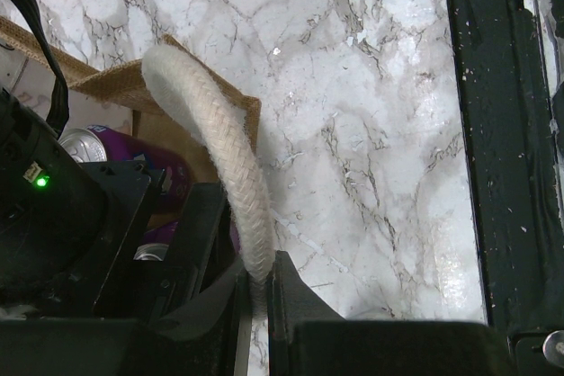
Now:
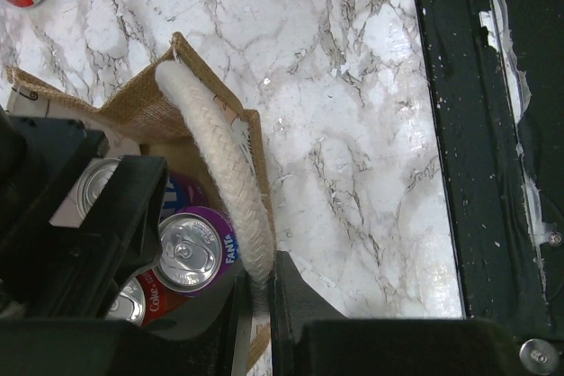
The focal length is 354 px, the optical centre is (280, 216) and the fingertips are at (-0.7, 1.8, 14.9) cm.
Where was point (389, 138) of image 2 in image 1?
[408, 114]
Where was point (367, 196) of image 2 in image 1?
[383, 176]
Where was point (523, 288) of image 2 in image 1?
[550, 276]
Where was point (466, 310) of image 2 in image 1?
[487, 299]
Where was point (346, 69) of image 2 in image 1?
[363, 37]
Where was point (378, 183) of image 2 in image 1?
[395, 162]
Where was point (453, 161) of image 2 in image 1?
[479, 139]
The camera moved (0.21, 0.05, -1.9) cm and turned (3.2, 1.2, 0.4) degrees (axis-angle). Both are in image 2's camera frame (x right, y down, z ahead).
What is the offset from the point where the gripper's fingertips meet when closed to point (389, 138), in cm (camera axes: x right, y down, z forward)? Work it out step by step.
Match in image 1: (408, 114)
Lens distortion: small
With the camera's turn undone = (408, 114) rotated by (-3.2, -1.2, -0.4) degrees = (397, 135)
Parallax in x = 397 − 389 = 8 px, too small to triangulate
Estimated depth ≈ 33.0 cm
Right of the camera = (x − centre x) × depth ÷ focal length = (389 − 280) × 33.0 ÷ 354 = 10.2 cm
Down from the camera = (y − centre y) × depth ÷ focal length = (138 − 216) × 33.0 ÷ 354 = -7.3 cm
Offset = (right, down, depth) − fingertips = (10.2, -7.3, 33.0) − (-0.7, 1.8, 14.9) = (10.9, -9.1, 18.1) cm
Is that point where the fingertips would close? no
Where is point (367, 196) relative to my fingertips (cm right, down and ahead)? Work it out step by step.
Match in image 1: (383, 176)
Lens distortion: small
With the camera's turn undone = (383, 176) rotated by (-3.2, -1.2, -0.4) degrees = (374, 195)
Parallax in x = 374 − 367 = 7 px, too small to triangulate
Estimated depth ≈ 33.1 cm
Right of the camera = (x − centre x) × depth ÷ focal length = (367 − 280) × 33.1 ÷ 354 = 8.1 cm
Down from the camera = (y − centre y) × depth ÷ focal length = (196 − 216) × 33.1 ÷ 354 = -1.9 cm
Offset = (right, down, depth) − fingertips = (8.1, -1.9, 33.1) − (-0.7, 1.8, 14.9) = (8.8, -3.7, 18.2) cm
Is that point where the fingertips would close? no
